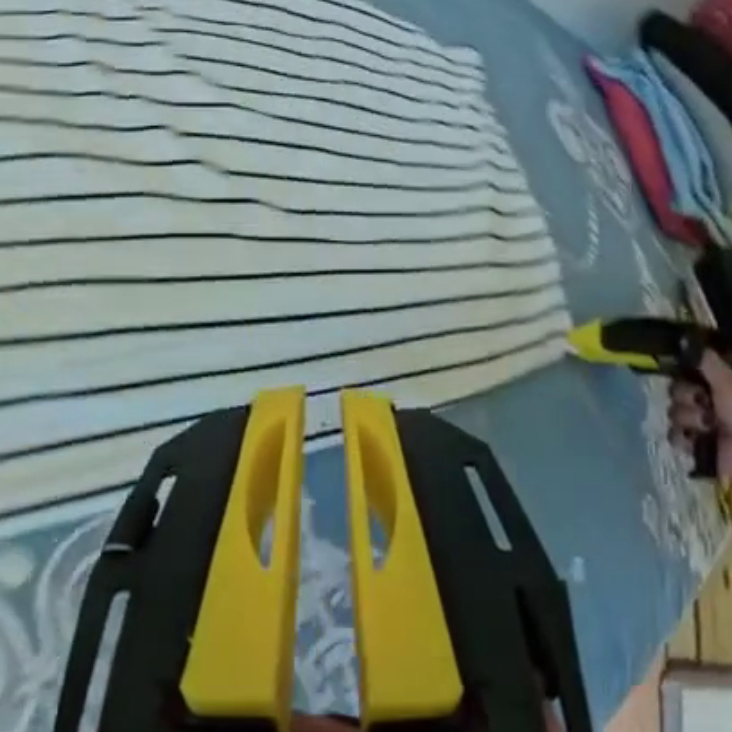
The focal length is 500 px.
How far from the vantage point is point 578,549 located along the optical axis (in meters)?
0.408

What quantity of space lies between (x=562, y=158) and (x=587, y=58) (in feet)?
1.597

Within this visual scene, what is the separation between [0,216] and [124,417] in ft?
0.377

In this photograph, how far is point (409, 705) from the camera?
58 mm

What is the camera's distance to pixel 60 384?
0.646ft

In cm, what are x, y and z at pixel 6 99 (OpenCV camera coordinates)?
(-18.5, -14.6, 20.3)

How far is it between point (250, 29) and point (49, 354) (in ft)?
0.932

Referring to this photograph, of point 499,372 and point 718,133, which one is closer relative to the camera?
point 499,372

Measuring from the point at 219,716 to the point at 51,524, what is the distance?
0.574ft

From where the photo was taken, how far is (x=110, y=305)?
0.715 feet

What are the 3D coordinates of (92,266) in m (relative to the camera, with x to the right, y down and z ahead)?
(-0.129, -0.050, 0.216)

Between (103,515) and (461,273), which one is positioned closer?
(103,515)

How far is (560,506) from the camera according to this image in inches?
15.93

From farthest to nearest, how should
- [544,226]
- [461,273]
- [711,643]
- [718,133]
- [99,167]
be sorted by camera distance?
[711,643] → [718,133] → [544,226] → [461,273] → [99,167]

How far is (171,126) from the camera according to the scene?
262mm

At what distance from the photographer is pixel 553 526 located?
39.2cm

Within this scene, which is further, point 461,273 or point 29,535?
point 461,273

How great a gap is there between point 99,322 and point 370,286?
168 millimetres

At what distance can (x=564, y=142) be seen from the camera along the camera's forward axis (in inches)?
25.19

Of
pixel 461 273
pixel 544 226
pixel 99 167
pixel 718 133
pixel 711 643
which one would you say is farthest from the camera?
pixel 711 643

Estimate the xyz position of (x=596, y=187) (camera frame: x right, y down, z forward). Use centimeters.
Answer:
(33.1, -25.8, 66.4)

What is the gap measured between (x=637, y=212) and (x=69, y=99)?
32.29 inches

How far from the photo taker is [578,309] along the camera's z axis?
51.9cm
